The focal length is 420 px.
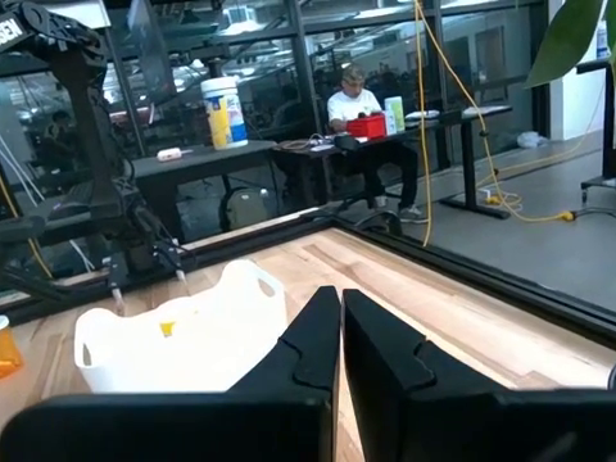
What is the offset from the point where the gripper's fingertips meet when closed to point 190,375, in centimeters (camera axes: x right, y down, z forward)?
(-11.7, 11.3, 26.7)

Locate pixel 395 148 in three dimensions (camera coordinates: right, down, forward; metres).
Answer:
(0.616, -0.580, 2.926)

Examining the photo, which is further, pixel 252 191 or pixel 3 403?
pixel 252 191

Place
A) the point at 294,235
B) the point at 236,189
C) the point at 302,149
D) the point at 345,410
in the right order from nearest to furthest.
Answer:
the point at 345,410, the point at 294,235, the point at 302,149, the point at 236,189

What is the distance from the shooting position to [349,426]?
0.330 metres

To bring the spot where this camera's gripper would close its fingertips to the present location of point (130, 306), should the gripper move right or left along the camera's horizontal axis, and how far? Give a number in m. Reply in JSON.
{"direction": "left", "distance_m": 0.291}

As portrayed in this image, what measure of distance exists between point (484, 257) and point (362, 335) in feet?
8.414

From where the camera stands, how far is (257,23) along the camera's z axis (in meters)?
3.383

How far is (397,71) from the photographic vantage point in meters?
3.735

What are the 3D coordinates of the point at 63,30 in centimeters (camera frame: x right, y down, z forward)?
(-34.9, -28.7, 58.4)

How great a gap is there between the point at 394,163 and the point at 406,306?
2.582 m

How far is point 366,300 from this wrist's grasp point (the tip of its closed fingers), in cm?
1.5

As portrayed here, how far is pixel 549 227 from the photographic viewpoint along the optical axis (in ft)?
8.659

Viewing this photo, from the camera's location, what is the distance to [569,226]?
260.6cm

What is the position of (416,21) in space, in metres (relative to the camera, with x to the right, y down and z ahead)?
(0.952, -1.844, 3.647)

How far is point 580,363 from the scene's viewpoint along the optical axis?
0.347 m

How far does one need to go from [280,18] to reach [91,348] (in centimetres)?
354.2

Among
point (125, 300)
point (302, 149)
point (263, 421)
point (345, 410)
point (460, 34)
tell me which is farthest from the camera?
point (460, 34)

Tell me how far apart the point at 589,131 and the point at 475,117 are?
248.9cm

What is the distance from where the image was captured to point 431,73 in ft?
12.532

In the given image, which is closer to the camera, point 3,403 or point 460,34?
point 3,403

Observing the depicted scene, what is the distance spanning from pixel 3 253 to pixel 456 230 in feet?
9.276

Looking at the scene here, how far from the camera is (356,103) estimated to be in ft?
9.229

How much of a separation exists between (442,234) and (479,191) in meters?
0.787

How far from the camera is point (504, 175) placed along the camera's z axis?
3841mm

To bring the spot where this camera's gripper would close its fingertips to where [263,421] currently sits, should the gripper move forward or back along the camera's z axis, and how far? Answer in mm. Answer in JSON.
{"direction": "back", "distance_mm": 74}

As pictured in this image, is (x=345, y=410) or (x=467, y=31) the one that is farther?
(x=467, y=31)
